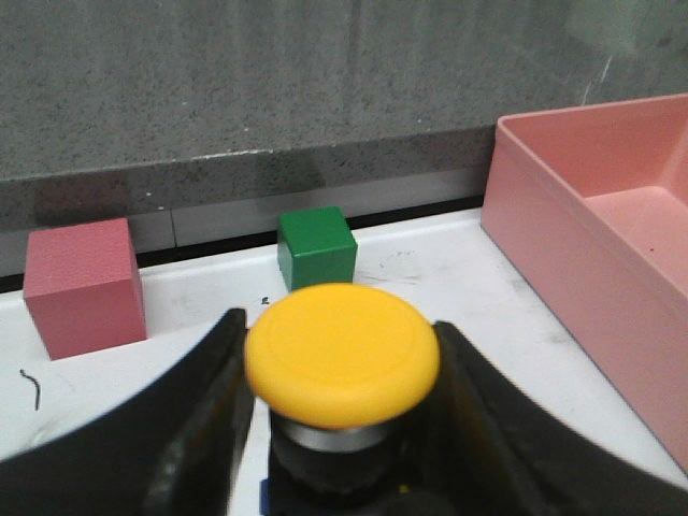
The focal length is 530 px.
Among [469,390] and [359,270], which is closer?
[469,390]

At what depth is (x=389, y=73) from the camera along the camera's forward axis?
493 millimetres

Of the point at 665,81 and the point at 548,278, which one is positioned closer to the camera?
the point at 548,278

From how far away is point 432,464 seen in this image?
3.98 inches

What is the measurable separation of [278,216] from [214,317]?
88mm

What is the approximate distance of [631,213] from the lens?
20.19 inches

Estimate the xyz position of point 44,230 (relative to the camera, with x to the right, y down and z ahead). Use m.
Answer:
(-0.197, -0.002, 0.350)

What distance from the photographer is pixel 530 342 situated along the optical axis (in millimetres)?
386

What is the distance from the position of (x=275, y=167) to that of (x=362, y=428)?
31.4 cm

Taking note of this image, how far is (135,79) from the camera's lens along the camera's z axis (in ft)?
1.460

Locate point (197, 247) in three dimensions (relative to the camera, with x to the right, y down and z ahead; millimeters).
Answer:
(-120, 11, 428)

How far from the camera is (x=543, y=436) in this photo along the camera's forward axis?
75 millimetres

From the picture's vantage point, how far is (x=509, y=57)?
1.781 feet

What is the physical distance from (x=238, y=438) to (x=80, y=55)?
1.542ft

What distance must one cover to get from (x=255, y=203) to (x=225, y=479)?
33.1 centimetres

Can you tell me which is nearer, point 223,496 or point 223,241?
point 223,496

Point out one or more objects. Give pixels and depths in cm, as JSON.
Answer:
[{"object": "button", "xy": [342, 360], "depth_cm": 9.8}]

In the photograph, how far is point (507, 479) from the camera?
73 millimetres
